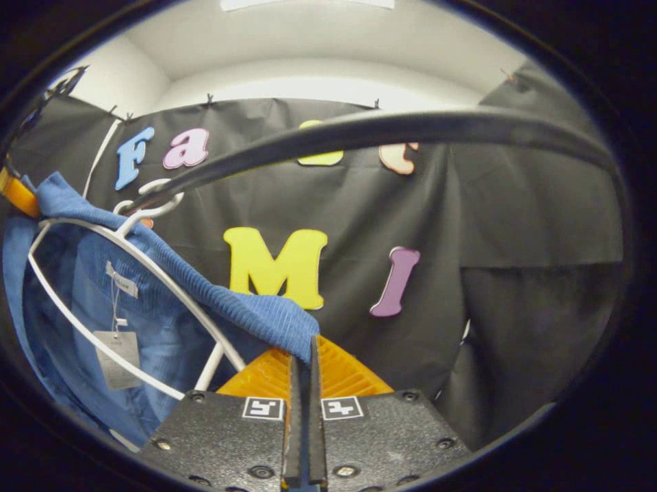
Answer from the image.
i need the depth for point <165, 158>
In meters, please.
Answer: 0.627
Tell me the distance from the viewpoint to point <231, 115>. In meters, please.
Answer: 0.711
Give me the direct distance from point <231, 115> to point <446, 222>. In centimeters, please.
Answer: 103.4
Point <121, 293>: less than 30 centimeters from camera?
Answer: yes
